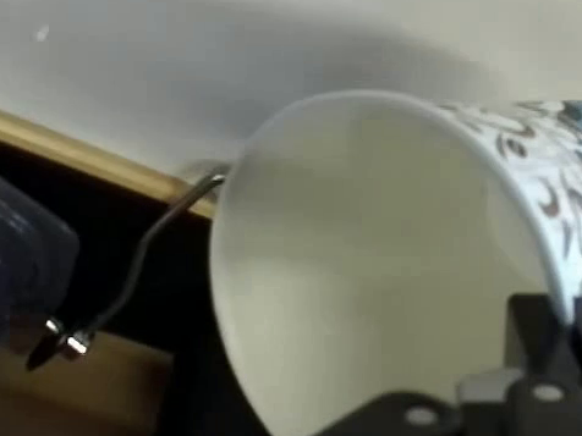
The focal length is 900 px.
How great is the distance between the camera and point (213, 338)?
1.298ft

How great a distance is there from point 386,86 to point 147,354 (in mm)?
185

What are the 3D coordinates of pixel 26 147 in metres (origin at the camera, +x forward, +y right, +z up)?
(0.369, -0.103, 0.027)

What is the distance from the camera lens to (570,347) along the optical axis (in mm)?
146

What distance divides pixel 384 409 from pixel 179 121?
25.9 cm

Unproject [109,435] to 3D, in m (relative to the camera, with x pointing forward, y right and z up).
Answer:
(0.423, -0.083, -0.102)

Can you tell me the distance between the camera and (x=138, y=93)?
0.357 metres

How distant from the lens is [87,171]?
0.374m

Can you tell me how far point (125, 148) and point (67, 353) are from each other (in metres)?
0.102

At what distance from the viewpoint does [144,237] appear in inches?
15.20

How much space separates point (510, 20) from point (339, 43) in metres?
0.061

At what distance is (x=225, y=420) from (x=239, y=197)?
200mm

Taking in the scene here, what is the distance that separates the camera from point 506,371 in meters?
0.142

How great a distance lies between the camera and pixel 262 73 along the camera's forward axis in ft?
1.122

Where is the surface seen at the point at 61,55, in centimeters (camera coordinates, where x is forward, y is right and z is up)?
(34.9, -8.4, 6.0)

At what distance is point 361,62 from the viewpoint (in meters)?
0.332

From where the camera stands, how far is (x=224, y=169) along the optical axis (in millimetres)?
375
